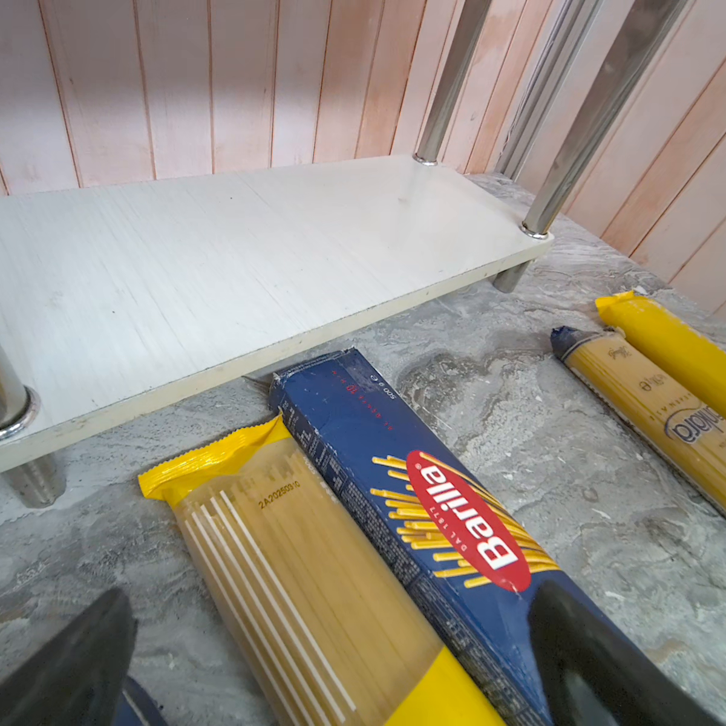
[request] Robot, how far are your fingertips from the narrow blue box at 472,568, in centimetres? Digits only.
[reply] 13.8
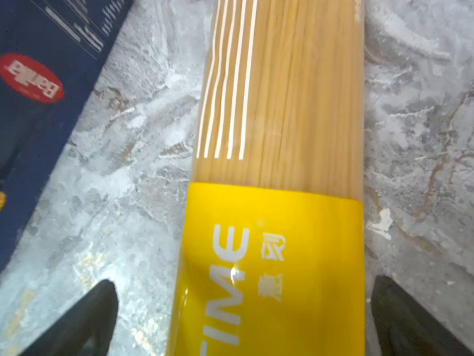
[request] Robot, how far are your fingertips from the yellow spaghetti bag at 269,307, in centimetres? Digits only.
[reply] 1.2
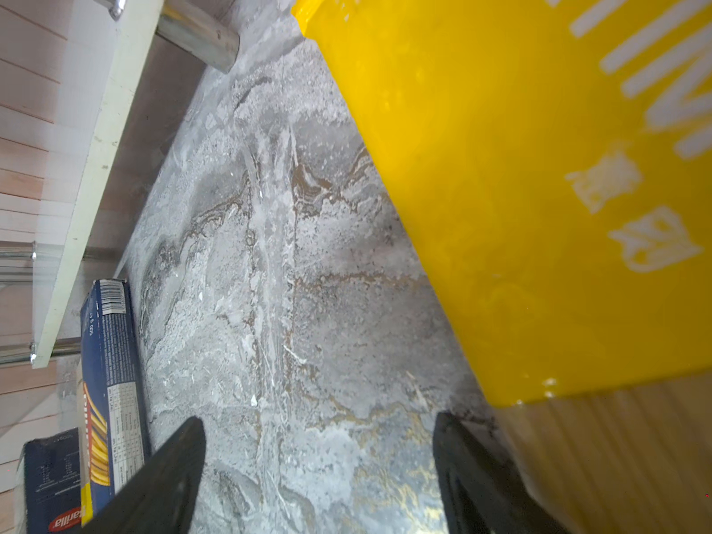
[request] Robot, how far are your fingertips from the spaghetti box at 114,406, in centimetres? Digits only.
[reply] 25.7
